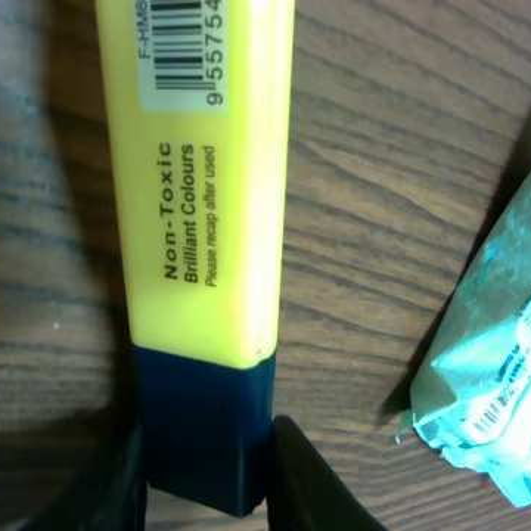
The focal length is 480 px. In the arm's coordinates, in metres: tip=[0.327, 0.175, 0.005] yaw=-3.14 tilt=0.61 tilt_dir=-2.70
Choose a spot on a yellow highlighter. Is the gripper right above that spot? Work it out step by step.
Yellow highlighter: at (195, 52)
Where the gripper would land: (211, 439)
Error right in the image ≈ -0.013 m
Error up in the image ≈ 0.067 m
Image right, in the arm's axes = (cos(yaw), sin(yaw)) = (cos(-3.14), sin(-3.14)) = (-1.000, -0.002)
Image up, in the arm's axes = (-sin(yaw), cos(yaw)) = (0.002, -1.000)
Move = error right × image right + error up × image up = -0.013 × (-1.000, -0.002) + 0.067 × (0.002, -1.000) = (0.013, -0.067) m
Goal = tip + move = (0.327, 0.175) + (0.013, -0.067) = (0.340, 0.108) m
Length of the move = √(0.013² + (-0.067)²) = 0.068 m
Lined up (within 0.02 m)? 0.068 ≥ 0.02, so no
